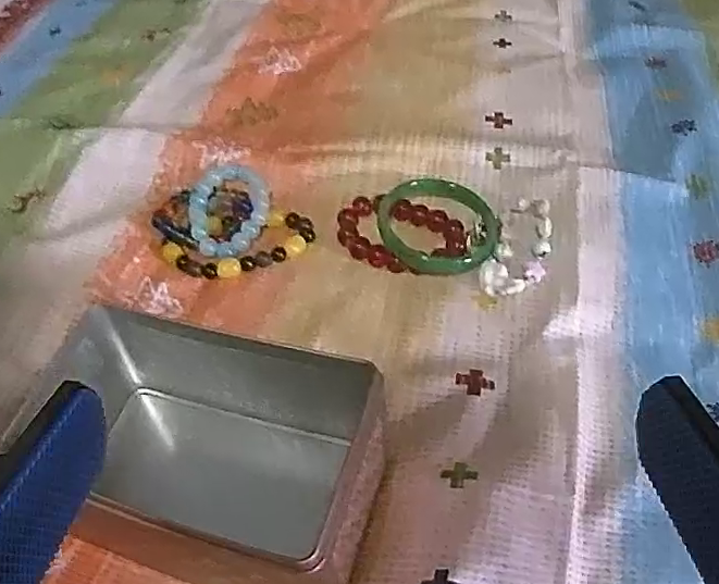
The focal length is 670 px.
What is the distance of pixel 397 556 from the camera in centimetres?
26.8

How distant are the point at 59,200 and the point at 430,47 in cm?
33.0

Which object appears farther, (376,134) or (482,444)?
(376,134)

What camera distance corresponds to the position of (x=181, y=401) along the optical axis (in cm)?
32.7

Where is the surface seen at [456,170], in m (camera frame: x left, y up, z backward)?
(-0.064, 0.080, -0.434)

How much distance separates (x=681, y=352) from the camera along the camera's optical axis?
0.336 meters

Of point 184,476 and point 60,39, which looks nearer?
point 184,476

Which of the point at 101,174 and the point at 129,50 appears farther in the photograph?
the point at 129,50

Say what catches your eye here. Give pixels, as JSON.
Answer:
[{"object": "red bead bracelet", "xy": [373, 232]}, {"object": "light blue bead bracelet", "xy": [228, 215]}, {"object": "green bangle", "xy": [438, 225]}, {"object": "white pearl bracelet", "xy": [520, 248]}]

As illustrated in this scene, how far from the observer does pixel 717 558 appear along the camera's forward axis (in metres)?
0.081

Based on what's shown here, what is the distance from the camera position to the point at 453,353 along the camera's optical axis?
0.349m

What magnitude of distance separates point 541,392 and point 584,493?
0.059 meters

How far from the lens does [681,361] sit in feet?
1.094

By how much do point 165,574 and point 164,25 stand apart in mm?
515

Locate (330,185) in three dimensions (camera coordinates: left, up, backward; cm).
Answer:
(2.0, 7.0, -43.8)

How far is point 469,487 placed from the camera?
0.286 m

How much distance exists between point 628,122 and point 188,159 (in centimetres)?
32.5

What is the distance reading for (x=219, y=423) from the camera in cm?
31.9
